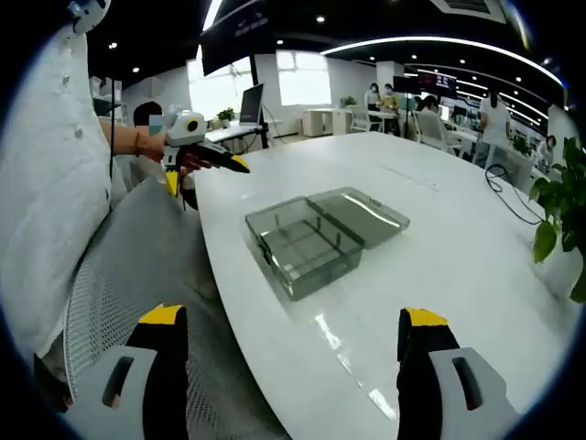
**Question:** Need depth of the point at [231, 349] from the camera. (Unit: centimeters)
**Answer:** Approx. 18.6 cm.

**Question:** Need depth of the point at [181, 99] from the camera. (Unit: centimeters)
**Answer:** Approx. 339.3 cm.

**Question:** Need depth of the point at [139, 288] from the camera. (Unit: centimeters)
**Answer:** Approx. 15.2 cm.

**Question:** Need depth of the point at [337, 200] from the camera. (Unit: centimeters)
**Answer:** Approx. 37.6 cm.

